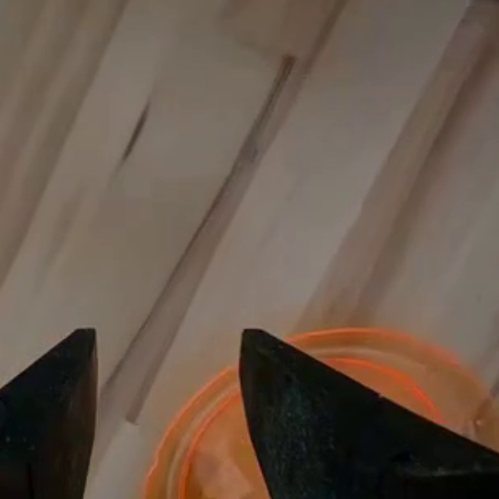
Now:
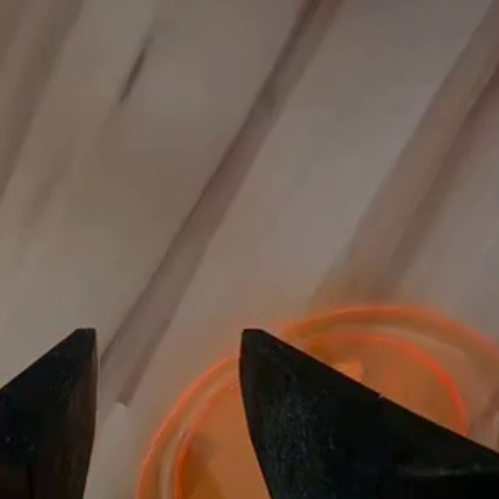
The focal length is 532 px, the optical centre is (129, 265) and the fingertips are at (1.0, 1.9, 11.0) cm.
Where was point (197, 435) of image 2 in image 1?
[199, 450]
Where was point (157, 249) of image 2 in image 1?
[158, 281]
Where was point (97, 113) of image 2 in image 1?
[105, 168]
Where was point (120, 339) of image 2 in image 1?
[127, 361]
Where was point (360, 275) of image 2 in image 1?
[338, 302]
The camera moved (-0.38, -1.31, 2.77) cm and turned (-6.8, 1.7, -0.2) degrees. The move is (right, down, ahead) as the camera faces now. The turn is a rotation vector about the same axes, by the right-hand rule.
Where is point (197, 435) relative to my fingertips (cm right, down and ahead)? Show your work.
Match in image 1: (199, 450)
Lens distortion: small
With the camera's turn undone = (199, 450) rotated by (6.8, -1.7, 0.2) degrees = (180, 381)
Shift in y = 381 - 435 = -54 px
Pixels from centre = 381 - 265 = 116 px
Depth = (focal length * move down - pixels from centre * move ahead) / shift = (532 * (-1.31) - 116 * 2.77) / (-54) = (-696.92 - 321.32) / (-54) = -1018.24 / (-54) = 18.9 cm
Right of the camera = (x - centre x) * depth / focal length = (197 - 129) * 18.9 / 532 = 2.4 cm
Down from the camera = (y - centre y) * depth / focal length = (435 - 265) * 18.9 / 532 = 6.0 cm
From the fingertips = (right, down, depth) - fingertips = (2.4, 6.0, 18.9) - (1.0, 1.9, 11.0) = (1.4, 4.1, 7.9) cm
Between the fingers? no
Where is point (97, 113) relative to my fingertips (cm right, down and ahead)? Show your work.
Match in image 1: (105, 168)
Lens distortion: small, but the point shifts too little to triangulate reliably
Depth: about 15.8 cm
Right of the camera = (x - centre x) * depth / focal length = (97 - 129) * 15.8 / 532 = -1.0 cm
Down from the camera = (y - centre y) * depth / focal length = (113 - 265) * 15.8 / 532 = -4.5 cm
From the fingertips = (right, down, depth) - fingertips = (-1.0, -4.5, 15.8) - (1.0, 1.9, 11.0) = (-2.0, -6.4, 4.8) cm
Between the fingers? no
